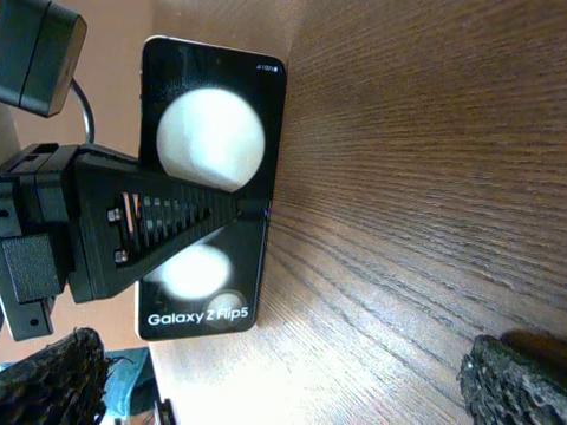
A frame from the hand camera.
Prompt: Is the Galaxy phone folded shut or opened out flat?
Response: It is opened out flat.

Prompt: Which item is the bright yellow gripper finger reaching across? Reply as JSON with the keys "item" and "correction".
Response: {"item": "phone", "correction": "The gripper finger is black, not bright yellow."}

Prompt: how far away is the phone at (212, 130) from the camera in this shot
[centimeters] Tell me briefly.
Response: Estimated at 19.7 cm.

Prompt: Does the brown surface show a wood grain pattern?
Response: Yes, the brown surface has a visible wood grain pattern.

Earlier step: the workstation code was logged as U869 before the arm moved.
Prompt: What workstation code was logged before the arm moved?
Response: The logged workstation code was U869.

